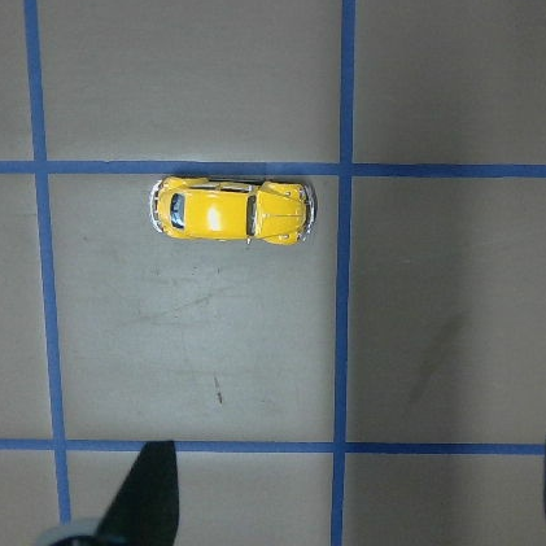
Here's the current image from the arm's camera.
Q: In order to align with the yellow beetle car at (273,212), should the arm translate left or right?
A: Left
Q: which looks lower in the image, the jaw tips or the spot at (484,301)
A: The jaw tips
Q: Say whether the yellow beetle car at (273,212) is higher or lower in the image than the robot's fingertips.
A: Higher
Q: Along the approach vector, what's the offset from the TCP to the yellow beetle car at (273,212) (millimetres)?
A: 296mm
